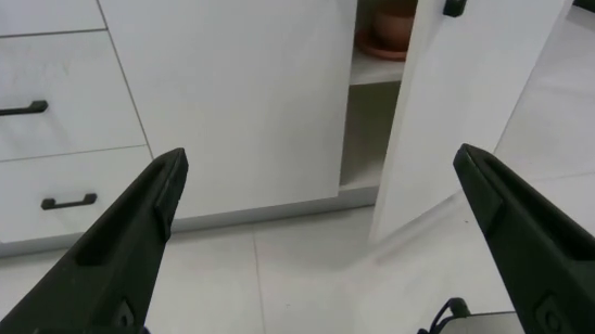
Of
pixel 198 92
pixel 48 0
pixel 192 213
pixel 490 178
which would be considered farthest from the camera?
pixel 192 213

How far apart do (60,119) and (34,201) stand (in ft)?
0.71

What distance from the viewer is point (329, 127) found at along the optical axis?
0.72 metres

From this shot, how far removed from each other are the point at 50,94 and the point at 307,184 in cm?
51.2

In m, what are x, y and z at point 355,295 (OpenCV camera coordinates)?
(0.130, 0.288, 0.778)

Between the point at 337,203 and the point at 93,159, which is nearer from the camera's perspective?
the point at 93,159

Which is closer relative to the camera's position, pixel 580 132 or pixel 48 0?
pixel 48 0

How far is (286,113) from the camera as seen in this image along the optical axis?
68.5 cm

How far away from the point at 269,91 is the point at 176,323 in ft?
1.69

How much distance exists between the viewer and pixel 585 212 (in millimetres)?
990

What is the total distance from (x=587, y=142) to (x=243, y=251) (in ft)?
4.02

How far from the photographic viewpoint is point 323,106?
2.269ft

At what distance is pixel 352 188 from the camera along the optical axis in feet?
2.85

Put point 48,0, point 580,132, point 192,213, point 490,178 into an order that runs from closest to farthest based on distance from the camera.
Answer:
point 490,178 < point 48,0 < point 192,213 < point 580,132

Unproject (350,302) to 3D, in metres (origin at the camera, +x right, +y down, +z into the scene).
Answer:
(0.116, 0.298, 0.767)

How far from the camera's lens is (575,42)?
69.06 inches

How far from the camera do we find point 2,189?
684mm

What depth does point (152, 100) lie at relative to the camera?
62.4cm

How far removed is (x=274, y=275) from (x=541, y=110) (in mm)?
1214

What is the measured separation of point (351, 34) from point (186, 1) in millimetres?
269

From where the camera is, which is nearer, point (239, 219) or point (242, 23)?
point (242, 23)

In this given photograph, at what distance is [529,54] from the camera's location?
69.3 centimetres

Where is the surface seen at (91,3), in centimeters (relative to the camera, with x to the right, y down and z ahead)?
(-29.7, -23.6, 51.9)
